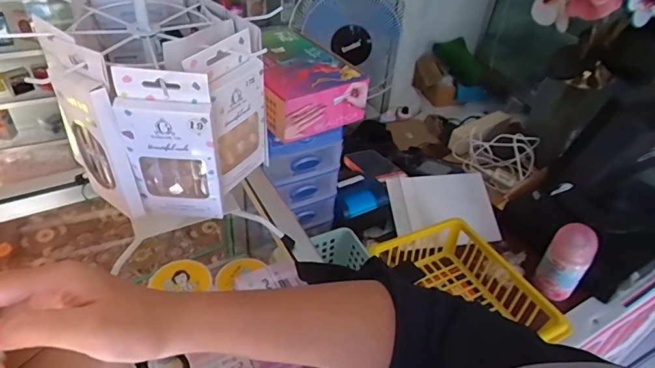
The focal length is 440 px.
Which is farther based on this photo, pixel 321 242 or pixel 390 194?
pixel 390 194

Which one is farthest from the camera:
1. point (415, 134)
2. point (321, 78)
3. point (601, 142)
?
point (415, 134)

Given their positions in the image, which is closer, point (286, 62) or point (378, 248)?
point (286, 62)

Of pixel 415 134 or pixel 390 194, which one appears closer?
pixel 390 194

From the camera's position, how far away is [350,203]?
0.801m

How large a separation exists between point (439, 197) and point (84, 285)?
0.690 m

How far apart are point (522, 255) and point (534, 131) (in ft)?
1.473

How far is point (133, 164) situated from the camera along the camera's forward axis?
35.6cm

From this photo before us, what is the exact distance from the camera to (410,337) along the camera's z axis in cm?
34.6

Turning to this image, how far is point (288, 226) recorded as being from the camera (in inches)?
19.65

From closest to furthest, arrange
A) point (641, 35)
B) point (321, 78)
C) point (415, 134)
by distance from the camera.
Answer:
point (321, 78)
point (641, 35)
point (415, 134)

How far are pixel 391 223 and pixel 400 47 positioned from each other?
1.489 metres

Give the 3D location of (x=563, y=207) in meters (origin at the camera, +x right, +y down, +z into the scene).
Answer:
(0.427, 0.043, 0.804)

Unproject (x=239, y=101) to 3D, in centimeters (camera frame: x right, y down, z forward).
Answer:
(-7.2, -6.9, 36.8)

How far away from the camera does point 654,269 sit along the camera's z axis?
0.796 meters

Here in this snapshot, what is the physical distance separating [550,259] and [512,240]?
0.126 meters

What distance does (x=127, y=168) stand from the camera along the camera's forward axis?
357 mm

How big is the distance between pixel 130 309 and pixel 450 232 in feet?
2.041

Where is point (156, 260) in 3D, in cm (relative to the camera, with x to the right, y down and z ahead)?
(-66.2, 29.6, 172.2)

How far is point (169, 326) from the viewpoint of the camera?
28.1cm

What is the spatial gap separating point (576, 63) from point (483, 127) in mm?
270

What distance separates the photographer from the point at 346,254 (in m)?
0.742

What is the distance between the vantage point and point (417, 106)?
8.904 feet
